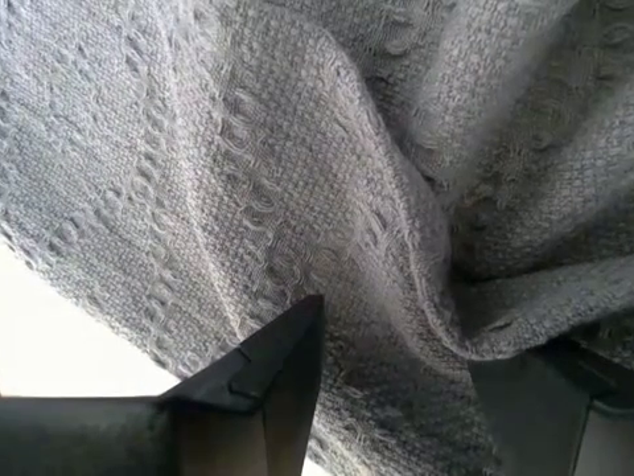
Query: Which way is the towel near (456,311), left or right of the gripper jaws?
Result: Right.
